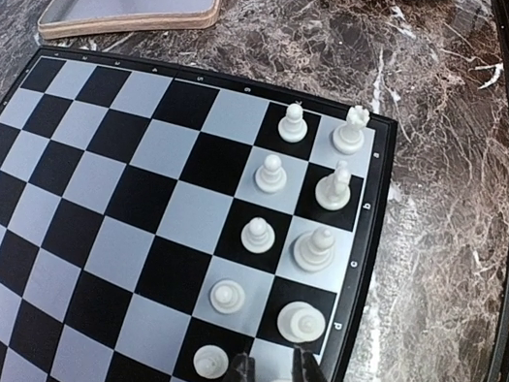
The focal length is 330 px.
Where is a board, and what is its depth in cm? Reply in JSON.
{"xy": [112, 196], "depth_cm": 16.8}
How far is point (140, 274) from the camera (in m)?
0.154
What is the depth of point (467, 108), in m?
0.216
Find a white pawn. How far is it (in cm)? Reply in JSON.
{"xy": [293, 128], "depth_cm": 17.6}
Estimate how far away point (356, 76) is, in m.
0.222
